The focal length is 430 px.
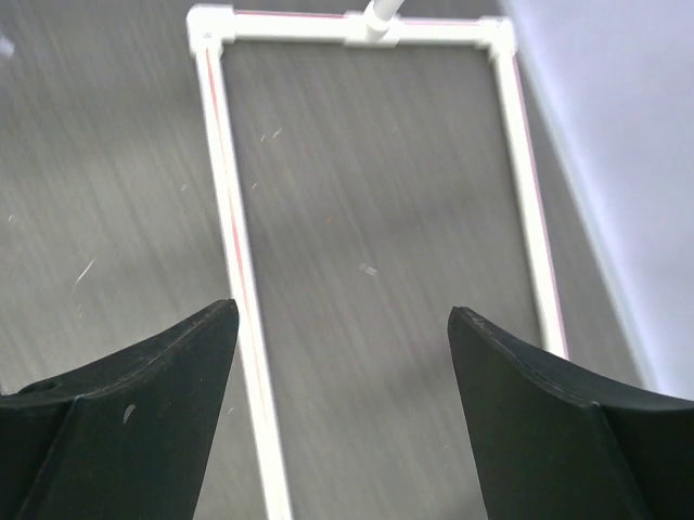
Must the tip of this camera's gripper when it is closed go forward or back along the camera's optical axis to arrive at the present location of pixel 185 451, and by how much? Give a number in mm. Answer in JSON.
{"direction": "back", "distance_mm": 48}

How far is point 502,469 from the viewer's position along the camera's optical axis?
3.69 inches

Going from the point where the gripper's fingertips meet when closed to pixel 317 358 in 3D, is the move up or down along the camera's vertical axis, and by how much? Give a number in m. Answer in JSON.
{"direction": "down", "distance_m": 0.092}

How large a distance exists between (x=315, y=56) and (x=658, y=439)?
526mm

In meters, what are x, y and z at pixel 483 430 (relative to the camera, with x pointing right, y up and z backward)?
(0.034, -0.043, -0.107)

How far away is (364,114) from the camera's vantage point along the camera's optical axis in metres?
0.51

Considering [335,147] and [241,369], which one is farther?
[335,147]

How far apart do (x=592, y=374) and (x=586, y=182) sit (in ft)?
2.02

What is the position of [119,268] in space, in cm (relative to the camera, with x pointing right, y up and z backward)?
(-22.8, -0.9, -42.1)

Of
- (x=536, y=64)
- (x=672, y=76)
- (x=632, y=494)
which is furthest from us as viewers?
(x=536, y=64)

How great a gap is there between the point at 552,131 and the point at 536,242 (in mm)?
174

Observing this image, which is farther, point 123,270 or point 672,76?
point 672,76

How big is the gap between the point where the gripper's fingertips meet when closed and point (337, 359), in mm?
346

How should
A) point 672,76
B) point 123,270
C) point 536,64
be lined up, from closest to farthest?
point 123,270 < point 672,76 < point 536,64

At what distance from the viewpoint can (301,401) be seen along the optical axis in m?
0.47

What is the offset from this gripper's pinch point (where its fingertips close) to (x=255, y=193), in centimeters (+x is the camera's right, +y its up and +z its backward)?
(-10.0, 9.1, -31.7)

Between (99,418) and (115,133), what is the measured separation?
0.44 metres

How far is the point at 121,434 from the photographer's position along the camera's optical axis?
0.07m

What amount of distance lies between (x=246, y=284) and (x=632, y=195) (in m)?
0.51

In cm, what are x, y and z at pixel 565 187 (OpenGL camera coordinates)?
(30.8, 10.2, -60.0)

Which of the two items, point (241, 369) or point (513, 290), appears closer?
point (241, 369)

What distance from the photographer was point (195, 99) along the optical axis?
0.45 metres

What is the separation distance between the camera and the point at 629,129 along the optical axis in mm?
531

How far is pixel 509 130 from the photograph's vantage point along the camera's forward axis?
56.3 centimetres

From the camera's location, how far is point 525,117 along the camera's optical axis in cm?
57.6

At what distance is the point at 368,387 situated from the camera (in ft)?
1.61

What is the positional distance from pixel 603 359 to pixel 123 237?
0.64m
